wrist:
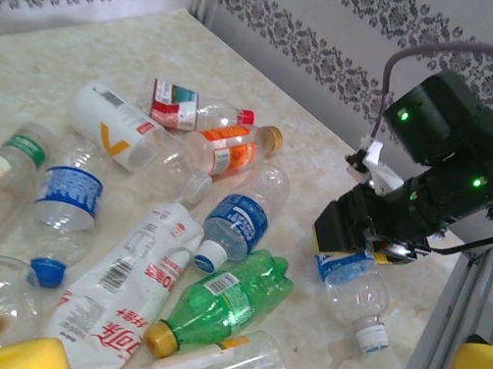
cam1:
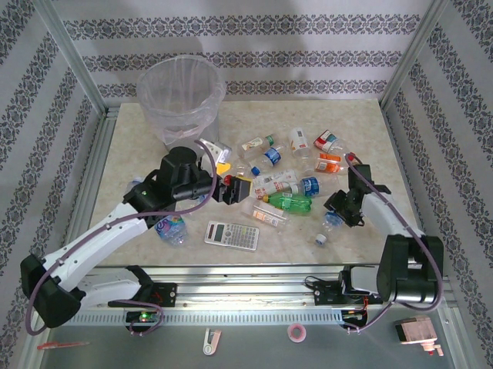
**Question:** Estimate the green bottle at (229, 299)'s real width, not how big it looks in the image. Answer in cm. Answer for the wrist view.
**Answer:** 5.6

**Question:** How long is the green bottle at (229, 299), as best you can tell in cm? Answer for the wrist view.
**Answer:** 16.1

